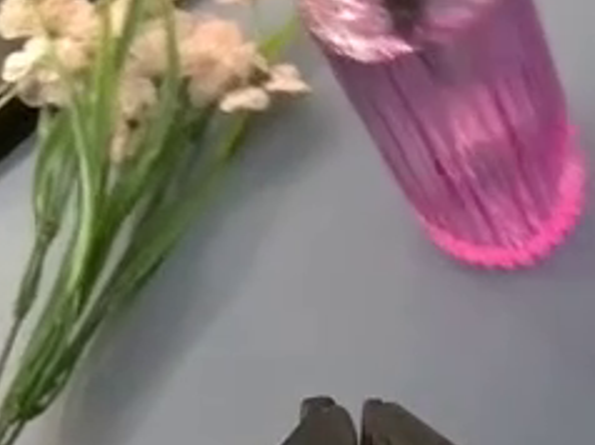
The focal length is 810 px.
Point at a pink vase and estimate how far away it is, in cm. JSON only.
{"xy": [421, 21], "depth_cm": 14.7}
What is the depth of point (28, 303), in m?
0.239
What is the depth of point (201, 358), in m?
0.223
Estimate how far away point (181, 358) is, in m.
0.227
